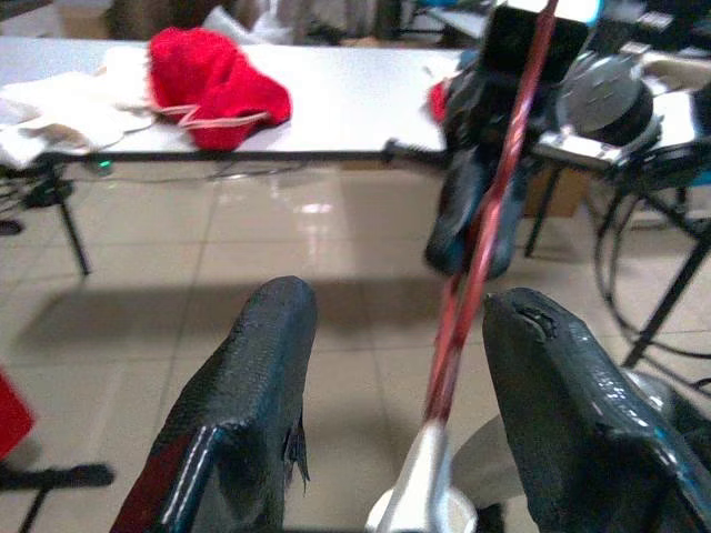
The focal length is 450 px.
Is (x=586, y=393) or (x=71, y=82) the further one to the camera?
(x=71, y=82)

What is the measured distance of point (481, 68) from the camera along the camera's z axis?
23.2 centimetres

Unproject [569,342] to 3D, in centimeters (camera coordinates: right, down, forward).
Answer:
(3.2, 1.1, 7.0)

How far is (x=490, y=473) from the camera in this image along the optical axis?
0.542 m

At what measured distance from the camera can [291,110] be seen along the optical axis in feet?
2.490

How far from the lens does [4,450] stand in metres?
0.813

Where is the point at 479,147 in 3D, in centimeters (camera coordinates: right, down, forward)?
(6.0, -6.4, 23.4)

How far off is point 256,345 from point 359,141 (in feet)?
2.236

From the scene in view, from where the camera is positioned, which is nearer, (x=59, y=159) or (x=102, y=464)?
(x=59, y=159)

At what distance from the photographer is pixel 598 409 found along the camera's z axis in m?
0.062

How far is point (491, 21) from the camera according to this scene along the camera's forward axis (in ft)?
0.704

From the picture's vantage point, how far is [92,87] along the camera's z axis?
67.7cm

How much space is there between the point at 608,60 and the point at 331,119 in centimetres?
51.5

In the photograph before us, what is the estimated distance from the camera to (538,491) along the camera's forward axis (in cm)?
7.3

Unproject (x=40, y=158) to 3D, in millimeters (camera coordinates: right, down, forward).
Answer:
(-444, -154, 617)

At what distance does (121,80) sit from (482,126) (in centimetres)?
69.4

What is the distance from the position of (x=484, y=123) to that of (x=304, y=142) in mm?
503

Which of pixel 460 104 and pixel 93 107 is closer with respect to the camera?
pixel 460 104

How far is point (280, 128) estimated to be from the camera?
2.387 feet

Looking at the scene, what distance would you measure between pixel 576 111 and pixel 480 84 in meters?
0.132

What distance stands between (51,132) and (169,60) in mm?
227

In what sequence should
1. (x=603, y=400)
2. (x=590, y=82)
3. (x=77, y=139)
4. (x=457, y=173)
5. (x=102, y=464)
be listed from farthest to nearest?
(x=102, y=464), (x=77, y=139), (x=590, y=82), (x=457, y=173), (x=603, y=400)

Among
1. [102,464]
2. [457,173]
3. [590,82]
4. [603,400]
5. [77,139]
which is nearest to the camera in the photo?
[603,400]
